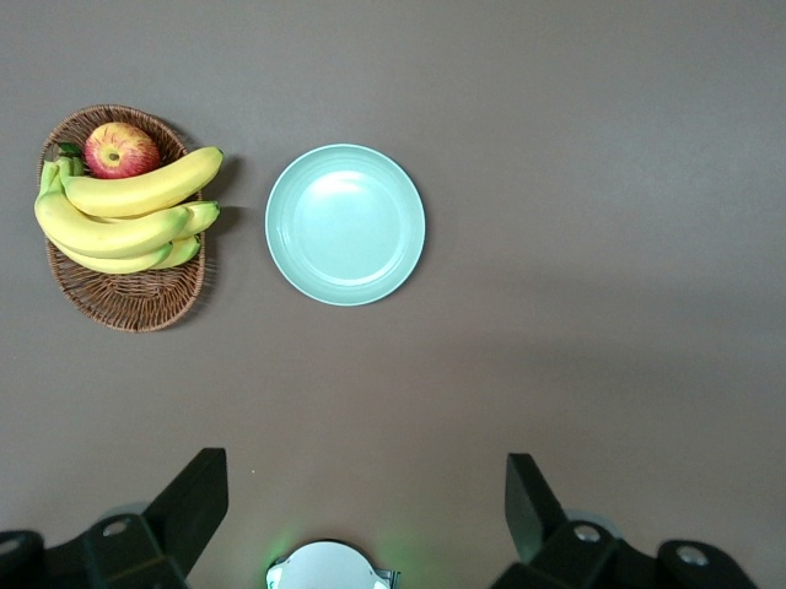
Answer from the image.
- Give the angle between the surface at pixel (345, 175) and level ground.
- about 6 degrees
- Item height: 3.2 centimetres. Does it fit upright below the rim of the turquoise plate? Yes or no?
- no
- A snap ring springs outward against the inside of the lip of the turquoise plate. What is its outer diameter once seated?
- about 18.6 centimetres
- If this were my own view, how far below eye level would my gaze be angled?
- about 78 degrees
